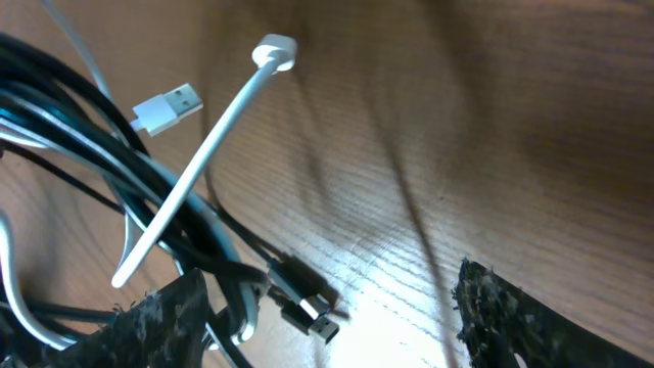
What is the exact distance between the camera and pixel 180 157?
0.250 meters

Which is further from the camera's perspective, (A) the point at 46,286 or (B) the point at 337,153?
(A) the point at 46,286

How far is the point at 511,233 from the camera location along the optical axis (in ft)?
0.477

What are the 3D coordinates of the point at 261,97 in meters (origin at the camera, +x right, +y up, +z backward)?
(-0.041, 0.055, -0.213)

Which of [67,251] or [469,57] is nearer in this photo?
[469,57]

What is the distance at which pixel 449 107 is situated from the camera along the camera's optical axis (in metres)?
0.158

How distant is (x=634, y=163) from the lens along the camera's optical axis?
0.126m

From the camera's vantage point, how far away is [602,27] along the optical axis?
13.1 cm

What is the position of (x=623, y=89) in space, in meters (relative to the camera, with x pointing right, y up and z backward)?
(0.116, 0.036, -0.127)

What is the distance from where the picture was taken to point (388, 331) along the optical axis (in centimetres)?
17.2

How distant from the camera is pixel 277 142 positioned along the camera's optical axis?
207mm

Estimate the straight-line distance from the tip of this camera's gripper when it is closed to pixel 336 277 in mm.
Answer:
94

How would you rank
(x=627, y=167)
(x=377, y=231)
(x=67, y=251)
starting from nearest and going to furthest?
(x=627, y=167)
(x=377, y=231)
(x=67, y=251)

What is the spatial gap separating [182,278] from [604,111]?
165 mm

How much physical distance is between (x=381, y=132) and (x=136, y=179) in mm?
115

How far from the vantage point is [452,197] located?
0.516ft

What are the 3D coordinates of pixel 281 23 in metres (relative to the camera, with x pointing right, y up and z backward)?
(-0.027, 0.099, -0.206)

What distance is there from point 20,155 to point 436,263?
0.476m

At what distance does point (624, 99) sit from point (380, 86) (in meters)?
0.101

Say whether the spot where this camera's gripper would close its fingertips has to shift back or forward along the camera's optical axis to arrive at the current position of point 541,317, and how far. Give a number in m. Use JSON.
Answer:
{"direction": "back", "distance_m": 0.026}

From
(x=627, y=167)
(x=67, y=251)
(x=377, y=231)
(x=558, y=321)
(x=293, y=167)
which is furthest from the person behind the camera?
(x=67, y=251)

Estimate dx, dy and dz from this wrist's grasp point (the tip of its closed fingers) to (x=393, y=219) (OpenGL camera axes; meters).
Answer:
(0.036, 0.016, -0.076)

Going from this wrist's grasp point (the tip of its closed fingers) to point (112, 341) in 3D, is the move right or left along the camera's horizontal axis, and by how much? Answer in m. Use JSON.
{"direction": "left", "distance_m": 0.041}

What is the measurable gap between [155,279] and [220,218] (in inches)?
3.50

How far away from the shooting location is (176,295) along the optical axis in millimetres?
86

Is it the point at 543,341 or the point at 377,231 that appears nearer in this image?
the point at 543,341

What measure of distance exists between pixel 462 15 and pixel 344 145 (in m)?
0.085
